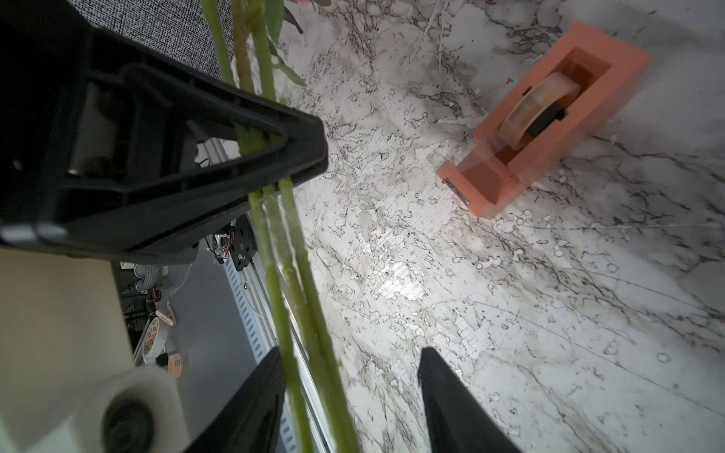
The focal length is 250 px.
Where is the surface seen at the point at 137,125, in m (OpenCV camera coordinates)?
(-0.077, -0.032, 0.090)

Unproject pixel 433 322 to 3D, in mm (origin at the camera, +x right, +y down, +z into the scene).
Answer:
(78, 94, 247)

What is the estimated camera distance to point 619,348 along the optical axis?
0.170 meters

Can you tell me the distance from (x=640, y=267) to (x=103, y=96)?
0.960ft

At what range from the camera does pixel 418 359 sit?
25.4cm

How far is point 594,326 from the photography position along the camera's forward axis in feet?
0.584

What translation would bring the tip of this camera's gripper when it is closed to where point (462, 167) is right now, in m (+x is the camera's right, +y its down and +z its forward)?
(0.080, -0.087, 0.093)

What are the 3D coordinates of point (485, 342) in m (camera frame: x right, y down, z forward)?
(0.113, 0.099, 0.219)

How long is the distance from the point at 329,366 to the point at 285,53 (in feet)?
1.554

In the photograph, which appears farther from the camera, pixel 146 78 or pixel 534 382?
pixel 534 382

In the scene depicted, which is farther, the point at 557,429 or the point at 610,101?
the point at 557,429

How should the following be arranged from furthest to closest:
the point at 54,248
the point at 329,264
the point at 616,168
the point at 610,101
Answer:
the point at 329,264 → the point at 616,168 → the point at 610,101 → the point at 54,248

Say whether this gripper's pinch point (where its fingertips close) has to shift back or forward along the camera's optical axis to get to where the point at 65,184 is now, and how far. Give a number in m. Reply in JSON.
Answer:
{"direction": "back", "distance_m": 0.021}

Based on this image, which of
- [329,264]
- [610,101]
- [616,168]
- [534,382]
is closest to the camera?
[610,101]

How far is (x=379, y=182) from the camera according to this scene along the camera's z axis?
29.6cm

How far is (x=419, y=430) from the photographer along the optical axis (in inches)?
9.80

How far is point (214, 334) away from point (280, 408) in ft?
1.730

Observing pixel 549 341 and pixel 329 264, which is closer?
pixel 549 341

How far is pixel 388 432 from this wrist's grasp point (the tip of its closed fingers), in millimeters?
240

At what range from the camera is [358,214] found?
31.2cm

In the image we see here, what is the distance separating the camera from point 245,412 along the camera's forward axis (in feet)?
0.210

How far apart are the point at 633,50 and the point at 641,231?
10.6cm

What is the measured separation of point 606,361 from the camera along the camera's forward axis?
17.3cm

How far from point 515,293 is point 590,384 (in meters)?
0.068

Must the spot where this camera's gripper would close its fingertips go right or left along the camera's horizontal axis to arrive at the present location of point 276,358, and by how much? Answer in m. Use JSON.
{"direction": "left", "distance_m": 0.027}

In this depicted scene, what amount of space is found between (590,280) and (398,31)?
0.294m

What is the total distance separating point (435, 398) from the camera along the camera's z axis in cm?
7.8
